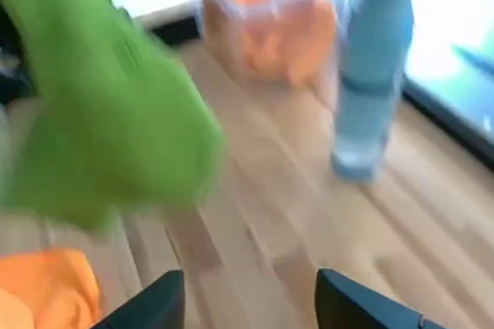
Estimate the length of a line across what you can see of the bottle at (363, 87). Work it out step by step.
Physical size ≈ 5.7 cm
Edge pixels: (338, 82), (399, 94)
Apparent size = √((399 - 338)² + (94 - 82)²) = 62 px
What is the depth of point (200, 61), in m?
0.67
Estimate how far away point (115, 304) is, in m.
0.41
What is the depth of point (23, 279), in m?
0.43
